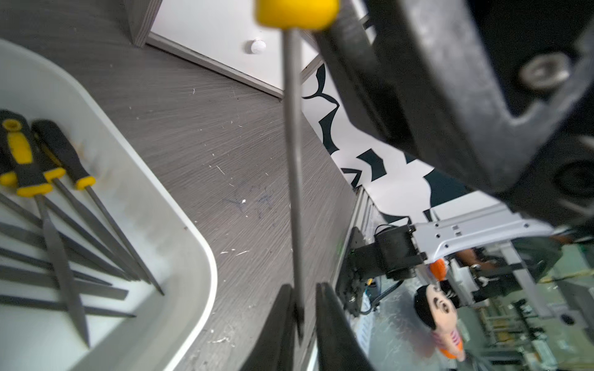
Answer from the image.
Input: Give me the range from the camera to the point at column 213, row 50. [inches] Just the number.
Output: 14.2
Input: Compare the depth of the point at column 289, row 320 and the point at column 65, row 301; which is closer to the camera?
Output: point at column 289, row 320
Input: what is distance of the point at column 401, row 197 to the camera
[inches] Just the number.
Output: 28.2
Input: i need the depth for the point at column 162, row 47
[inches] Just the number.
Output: 12.4
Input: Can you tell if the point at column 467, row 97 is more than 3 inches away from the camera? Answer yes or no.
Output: No
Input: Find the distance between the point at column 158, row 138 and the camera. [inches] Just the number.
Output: 10.5
